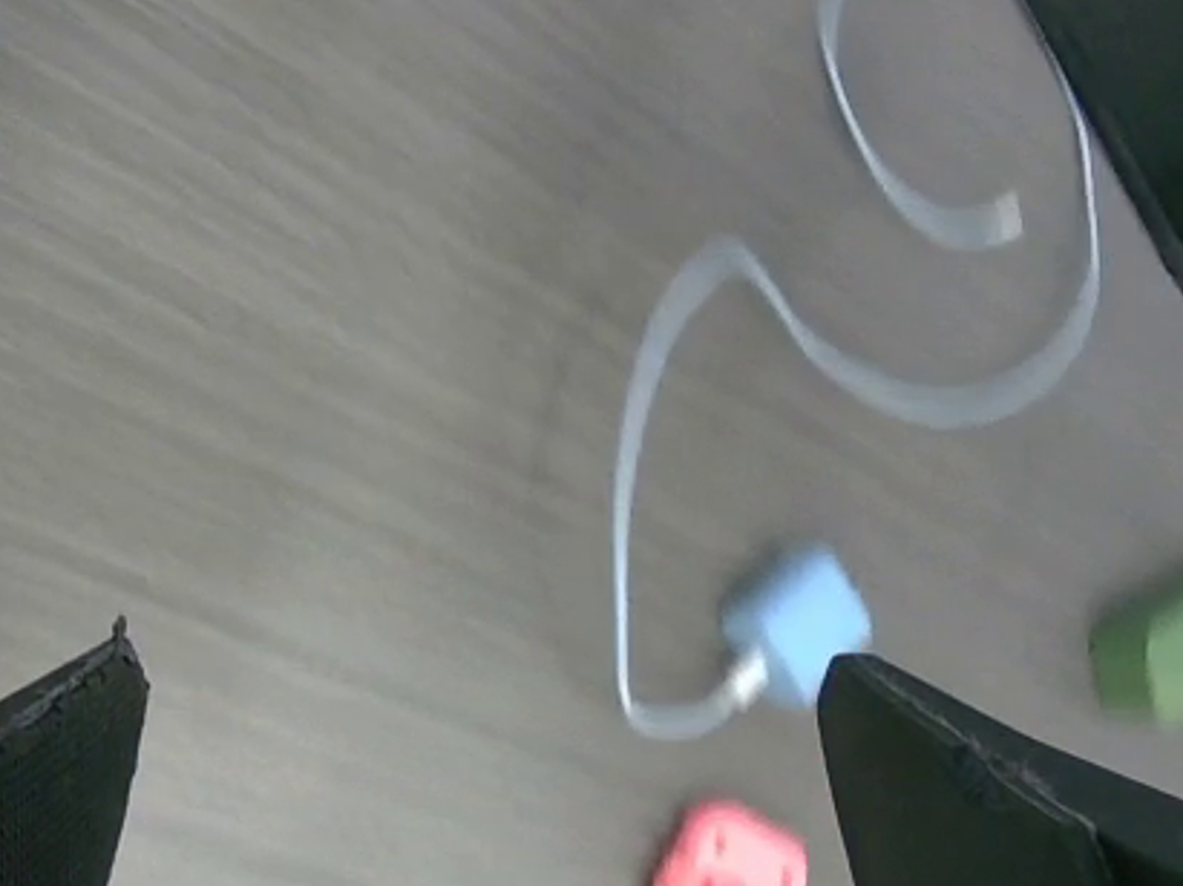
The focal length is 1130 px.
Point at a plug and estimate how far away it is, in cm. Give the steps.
Pixel: (792, 617)
Edges: (729, 690), (851, 585)
Apparent span = √((851 − 729)² + (690 − 585)²) = 161 px
Actual span ≈ 6.1 cm
Distance from the camera = focal length × actual span ÷ apparent span = 1130 × 6.1 ÷ 161 = 42.8 cm
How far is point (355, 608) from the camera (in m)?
0.370
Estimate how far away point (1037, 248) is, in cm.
50.9
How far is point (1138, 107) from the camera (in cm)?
18.8
